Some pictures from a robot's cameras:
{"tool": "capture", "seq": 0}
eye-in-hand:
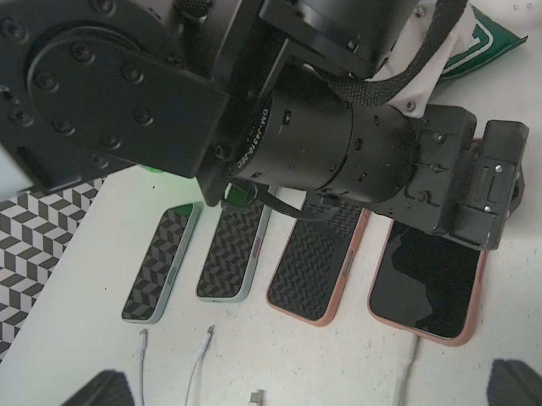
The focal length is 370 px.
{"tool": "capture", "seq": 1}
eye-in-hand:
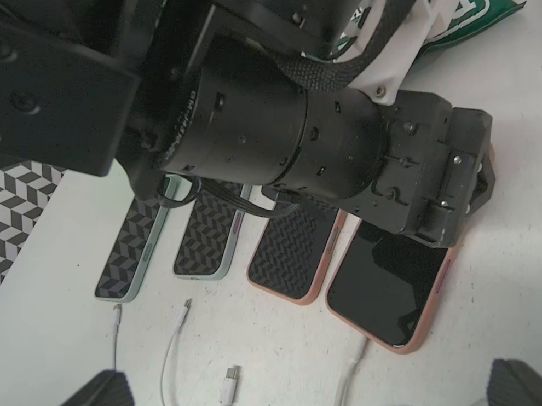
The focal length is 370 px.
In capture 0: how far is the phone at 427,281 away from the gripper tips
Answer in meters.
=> Around 0.18 m
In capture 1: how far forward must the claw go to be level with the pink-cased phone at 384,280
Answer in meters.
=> Around 0.12 m
